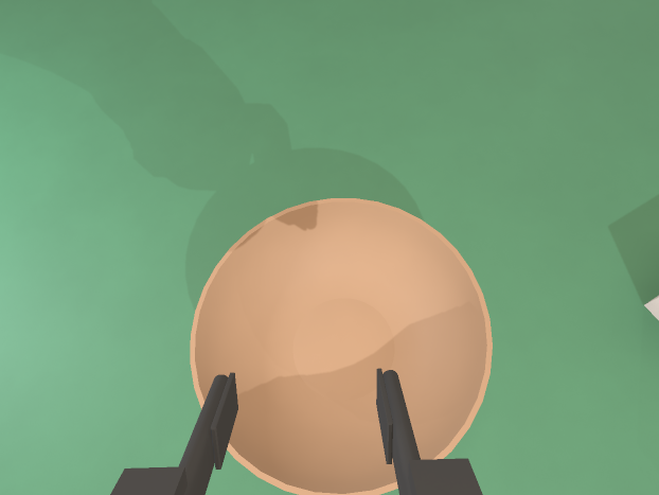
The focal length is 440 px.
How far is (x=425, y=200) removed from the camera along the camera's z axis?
35.4 cm

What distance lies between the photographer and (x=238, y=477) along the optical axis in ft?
0.932

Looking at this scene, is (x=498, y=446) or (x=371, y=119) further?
(x=371, y=119)

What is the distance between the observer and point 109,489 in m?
0.289

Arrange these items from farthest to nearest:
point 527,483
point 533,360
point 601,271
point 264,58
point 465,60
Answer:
point 264,58 > point 465,60 > point 601,271 > point 533,360 > point 527,483

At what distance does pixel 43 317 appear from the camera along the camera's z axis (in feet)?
1.131

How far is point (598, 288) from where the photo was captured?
31.1 centimetres

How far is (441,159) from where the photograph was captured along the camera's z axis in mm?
369

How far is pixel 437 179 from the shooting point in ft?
1.185

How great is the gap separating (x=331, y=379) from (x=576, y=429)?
159mm

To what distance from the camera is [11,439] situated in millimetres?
308

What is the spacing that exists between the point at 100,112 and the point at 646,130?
1.619 feet

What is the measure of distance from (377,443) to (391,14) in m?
0.403

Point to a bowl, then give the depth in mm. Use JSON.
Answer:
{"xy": [331, 338], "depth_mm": 311}

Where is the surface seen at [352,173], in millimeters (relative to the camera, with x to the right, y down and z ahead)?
(19, -63, 372)

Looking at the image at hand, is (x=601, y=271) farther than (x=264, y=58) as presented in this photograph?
No

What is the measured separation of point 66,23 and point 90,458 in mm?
457

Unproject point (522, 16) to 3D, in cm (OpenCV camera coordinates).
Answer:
(19.1, -22.8, 42.9)
